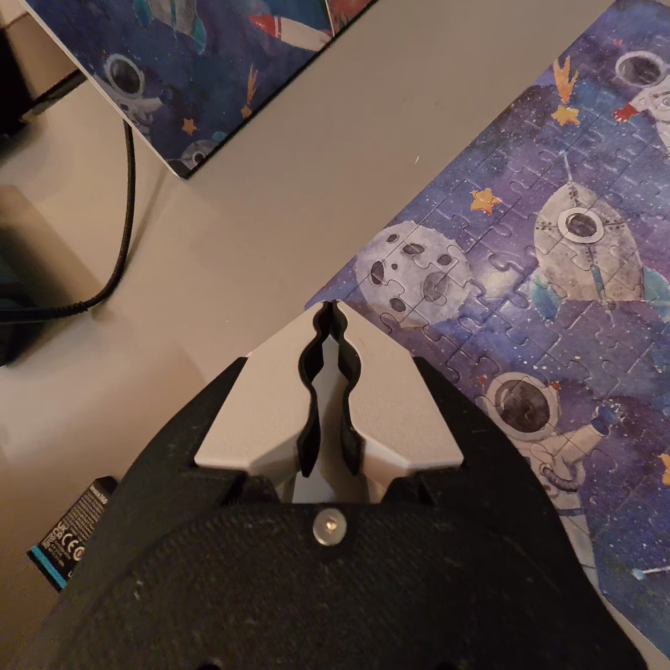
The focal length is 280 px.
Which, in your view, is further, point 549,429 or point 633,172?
point 633,172

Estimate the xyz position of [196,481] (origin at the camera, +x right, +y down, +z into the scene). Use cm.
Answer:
(-3.0, 3.2, 6.1)

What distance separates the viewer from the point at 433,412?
77 mm

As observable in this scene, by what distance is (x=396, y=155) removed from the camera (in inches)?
6.93

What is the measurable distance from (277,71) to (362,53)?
6.2cm

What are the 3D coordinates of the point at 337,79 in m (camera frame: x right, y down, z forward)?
(0.002, -0.177, 0.194)

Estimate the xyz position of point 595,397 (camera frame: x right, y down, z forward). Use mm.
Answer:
(124, 30, 134)

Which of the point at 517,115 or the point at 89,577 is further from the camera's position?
the point at 517,115

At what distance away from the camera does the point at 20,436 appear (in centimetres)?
15.7

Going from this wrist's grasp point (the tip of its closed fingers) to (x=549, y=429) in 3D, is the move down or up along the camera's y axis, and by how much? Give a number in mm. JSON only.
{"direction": "down", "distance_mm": 59}

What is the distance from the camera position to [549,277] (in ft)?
0.490

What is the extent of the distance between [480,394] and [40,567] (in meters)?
0.219

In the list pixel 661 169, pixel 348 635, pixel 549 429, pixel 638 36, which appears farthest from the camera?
pixel 638 36

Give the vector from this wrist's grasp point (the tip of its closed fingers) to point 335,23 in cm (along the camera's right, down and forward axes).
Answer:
(0.0, -20.2, 4.3)

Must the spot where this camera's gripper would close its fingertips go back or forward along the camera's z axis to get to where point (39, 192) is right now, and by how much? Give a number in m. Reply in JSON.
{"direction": "forward", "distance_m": 0.043}

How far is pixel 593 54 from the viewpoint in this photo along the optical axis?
17.8cm

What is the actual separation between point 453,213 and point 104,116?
258mm

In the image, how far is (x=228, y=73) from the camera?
6.68 inches

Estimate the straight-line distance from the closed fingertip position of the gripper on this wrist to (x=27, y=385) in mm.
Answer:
185

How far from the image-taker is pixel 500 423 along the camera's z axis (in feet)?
0.446

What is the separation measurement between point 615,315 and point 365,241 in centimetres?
13.4

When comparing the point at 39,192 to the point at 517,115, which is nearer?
the point at 517,115

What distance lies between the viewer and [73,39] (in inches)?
4.92

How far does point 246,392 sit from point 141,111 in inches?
6.83

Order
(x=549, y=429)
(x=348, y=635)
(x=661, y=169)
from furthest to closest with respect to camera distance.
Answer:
(x=661, y=169) > (x=549, y=429) > (x=348, y=635)

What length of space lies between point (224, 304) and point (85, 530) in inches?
4.93

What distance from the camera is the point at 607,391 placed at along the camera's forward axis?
13.4 cm
